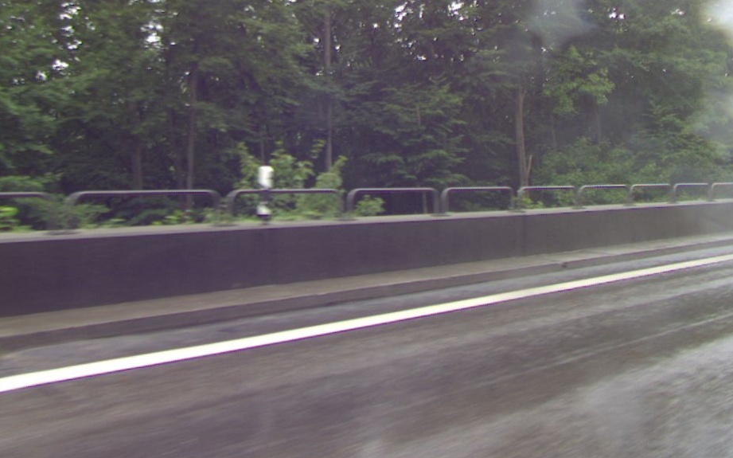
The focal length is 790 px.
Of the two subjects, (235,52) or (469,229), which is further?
(235,52)

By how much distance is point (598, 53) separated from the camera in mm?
40663

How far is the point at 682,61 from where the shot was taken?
3719 centimetres

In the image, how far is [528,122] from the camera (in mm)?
38819

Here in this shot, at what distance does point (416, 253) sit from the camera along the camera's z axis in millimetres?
11308

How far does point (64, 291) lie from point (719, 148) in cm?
3573

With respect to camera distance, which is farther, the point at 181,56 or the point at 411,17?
the point at 411,17

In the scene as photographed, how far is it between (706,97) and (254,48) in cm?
2424

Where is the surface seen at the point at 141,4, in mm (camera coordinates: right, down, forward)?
(-6441, -6171, 21709)

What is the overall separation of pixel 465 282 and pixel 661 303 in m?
2.39

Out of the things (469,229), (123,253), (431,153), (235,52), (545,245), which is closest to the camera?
(123,253)

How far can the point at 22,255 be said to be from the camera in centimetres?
716

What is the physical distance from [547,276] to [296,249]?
4.01 m

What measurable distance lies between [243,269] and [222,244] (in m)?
0.41

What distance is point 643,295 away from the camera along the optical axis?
1002 centimetres

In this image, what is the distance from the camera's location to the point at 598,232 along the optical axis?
49.2 ft

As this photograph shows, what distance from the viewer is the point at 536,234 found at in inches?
533

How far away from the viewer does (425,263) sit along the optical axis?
11.5 m

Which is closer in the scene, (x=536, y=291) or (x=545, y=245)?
(x=536, y=291)

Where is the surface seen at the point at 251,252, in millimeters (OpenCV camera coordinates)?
(-1359, 267, 9132)

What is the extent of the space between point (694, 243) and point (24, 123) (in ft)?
55.0

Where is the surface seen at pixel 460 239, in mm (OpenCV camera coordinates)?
(1361, 139, 12049)

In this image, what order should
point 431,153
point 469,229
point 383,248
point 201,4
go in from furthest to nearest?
point 431,153 > point 201,4 > point 469,229 > point 383,248
